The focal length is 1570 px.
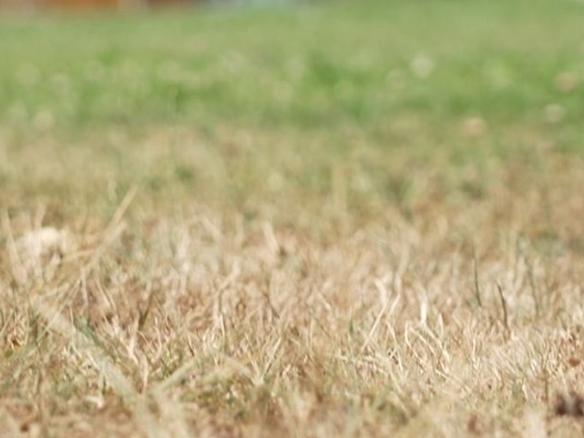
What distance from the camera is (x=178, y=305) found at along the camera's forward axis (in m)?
2.61

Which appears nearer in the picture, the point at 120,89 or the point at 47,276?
the point at 47,276

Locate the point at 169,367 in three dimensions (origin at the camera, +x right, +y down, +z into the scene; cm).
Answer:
(-17, 21, 224)

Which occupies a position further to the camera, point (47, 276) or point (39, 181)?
point (39, 181)

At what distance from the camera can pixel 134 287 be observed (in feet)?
8.76

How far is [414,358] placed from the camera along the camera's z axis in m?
2.34

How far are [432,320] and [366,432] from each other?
672mm

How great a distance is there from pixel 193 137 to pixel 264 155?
2.10 ft

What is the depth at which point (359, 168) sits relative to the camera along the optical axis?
4480 millimetres

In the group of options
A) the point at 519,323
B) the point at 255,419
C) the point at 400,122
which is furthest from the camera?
the point at 400,122

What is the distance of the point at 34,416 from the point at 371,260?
1215mm

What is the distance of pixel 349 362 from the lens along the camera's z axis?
229cm

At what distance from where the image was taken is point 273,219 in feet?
12.0

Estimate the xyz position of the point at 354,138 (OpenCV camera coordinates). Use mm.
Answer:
(206, -269, 5271)

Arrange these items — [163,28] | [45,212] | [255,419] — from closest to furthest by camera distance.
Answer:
[255,419] < [45,212] < [163,28]

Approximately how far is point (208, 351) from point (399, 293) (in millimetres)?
576

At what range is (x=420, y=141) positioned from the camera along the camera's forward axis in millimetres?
5139

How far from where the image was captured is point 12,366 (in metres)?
2.20

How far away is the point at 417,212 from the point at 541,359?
1444 millimetres

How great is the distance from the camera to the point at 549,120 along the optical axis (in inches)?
221

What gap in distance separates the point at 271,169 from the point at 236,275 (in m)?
1.74

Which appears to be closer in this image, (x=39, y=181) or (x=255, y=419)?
(x=255, y=419)

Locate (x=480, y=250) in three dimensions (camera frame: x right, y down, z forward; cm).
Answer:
(39, 7, 335)
